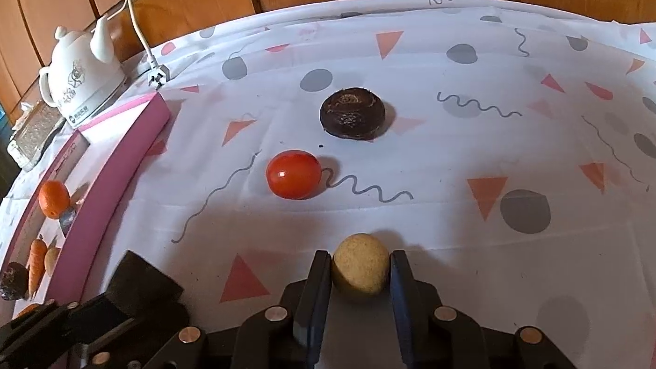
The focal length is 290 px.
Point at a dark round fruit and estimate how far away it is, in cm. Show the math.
Pixel: (354, 112)
Edges: (320, 113), (385, 113)
Size in the image = 385 - 320 = 65 px
Physical size ~ 4.3 cm
Distance from the camera = focal length * physical size / size in the image = 290 * 4.3 / 65 = 19.2 cm
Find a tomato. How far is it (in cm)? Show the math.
Pixel: (294, 173)
Edges: (265, 174), (320, 174)
Size in the image = 320 - 265 = 55 px
Physical size ~ 3.0 cm
Distance from the camera = focal length * physical size / size in the image = 290 * 3.0 / 55 = 15.8 cm
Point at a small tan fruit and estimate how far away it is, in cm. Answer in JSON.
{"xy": [361, 257], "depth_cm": 10.9}
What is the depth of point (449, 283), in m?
0.117
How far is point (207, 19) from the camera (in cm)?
37.2
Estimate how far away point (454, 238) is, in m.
0.131
